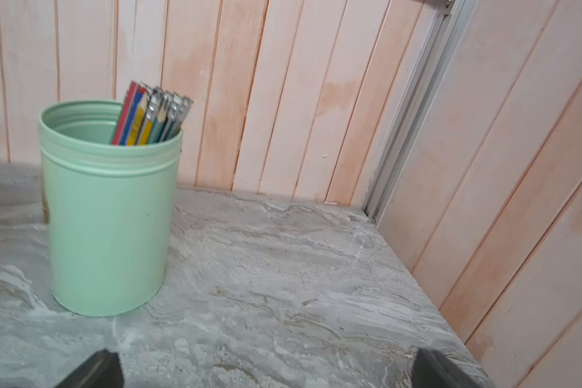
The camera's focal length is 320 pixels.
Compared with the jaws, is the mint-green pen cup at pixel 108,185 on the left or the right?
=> left
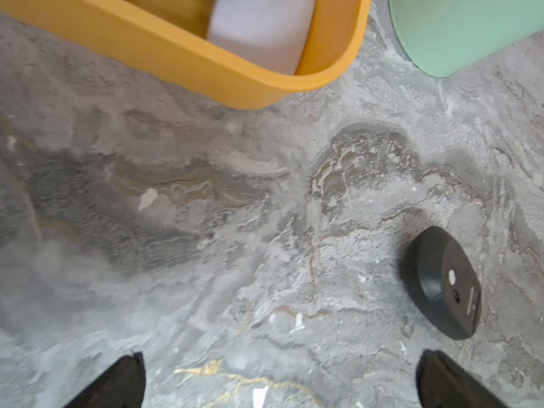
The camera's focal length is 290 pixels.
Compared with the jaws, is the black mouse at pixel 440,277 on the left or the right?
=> right
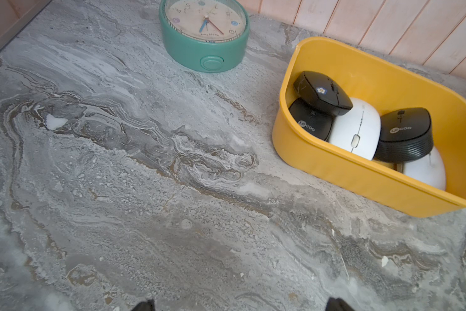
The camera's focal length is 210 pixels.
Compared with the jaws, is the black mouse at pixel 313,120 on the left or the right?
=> right
